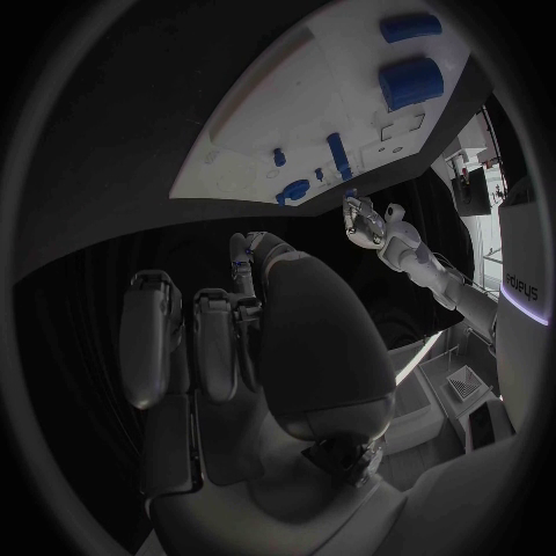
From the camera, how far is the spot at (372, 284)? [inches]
Close to 39.5in.
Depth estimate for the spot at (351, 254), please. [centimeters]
It's 99.3cm away.
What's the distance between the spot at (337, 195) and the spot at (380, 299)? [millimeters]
They're about 838mm apart.
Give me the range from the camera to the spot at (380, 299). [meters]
1.012m, roughly.
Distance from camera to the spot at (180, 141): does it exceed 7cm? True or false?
True.
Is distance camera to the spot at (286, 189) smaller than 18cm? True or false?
False.
